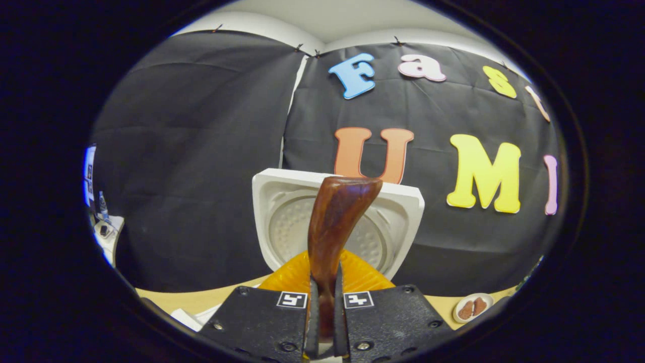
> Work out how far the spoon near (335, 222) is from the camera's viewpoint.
roughly 7.8 centimeters
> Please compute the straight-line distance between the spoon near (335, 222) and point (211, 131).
roughly 84.0 centimeters
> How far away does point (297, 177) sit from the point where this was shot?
roughly 19.3 centimeters
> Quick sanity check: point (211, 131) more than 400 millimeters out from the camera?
yes
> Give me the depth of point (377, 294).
roughly 6.3 centimeters
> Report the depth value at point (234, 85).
roughly 61.7 centimeters
